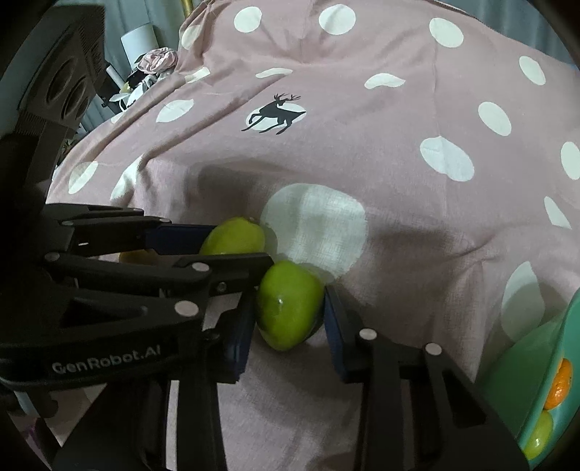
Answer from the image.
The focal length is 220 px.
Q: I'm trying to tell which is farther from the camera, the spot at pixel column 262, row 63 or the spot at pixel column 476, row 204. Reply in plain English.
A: The spot at pixel column 262, row 63 lies farther out.
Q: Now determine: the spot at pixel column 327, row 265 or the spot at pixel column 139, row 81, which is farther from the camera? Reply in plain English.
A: the spot at pixel column 139, row 81
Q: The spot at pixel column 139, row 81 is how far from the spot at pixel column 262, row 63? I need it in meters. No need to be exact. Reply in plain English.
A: I get 0.42 m.
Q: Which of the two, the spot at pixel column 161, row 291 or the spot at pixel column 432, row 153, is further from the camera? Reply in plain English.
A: Farther: the spot at pixel column 432, row 153
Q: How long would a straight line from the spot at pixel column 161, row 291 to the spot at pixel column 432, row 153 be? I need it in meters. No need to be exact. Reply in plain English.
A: About 0.24 m, straight-line.
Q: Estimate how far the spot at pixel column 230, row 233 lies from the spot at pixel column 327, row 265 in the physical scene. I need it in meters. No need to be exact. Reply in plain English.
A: I get 0.06 m.
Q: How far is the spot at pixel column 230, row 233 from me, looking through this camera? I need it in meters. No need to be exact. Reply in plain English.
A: Roughly 0.12 m.
